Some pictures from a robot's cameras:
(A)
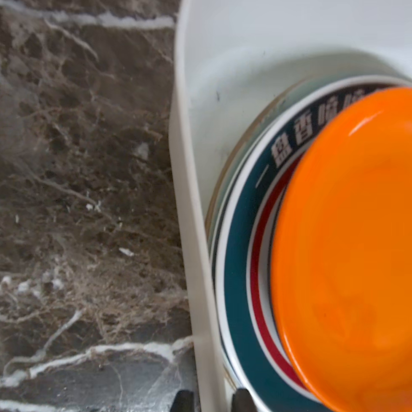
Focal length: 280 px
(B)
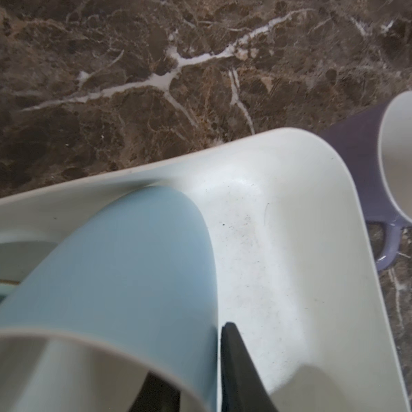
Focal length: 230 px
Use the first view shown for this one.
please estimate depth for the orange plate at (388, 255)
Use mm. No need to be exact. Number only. 150
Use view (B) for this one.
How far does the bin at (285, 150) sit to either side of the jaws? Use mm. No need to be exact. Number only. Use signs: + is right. +57
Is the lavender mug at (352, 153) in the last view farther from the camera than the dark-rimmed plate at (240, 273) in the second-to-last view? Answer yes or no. yes
